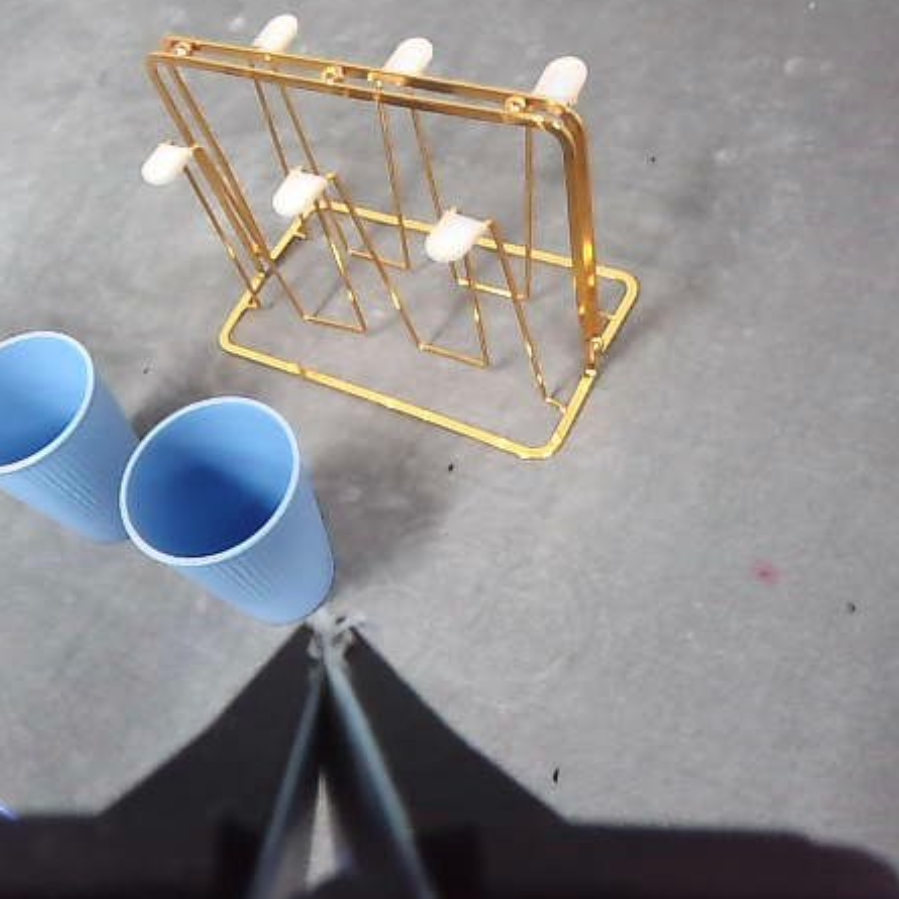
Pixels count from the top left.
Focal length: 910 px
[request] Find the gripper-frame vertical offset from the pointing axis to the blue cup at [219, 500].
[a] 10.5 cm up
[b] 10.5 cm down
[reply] b
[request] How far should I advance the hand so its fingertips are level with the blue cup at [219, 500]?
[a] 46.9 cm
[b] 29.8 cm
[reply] b
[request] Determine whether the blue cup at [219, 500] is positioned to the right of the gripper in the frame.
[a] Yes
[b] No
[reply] b
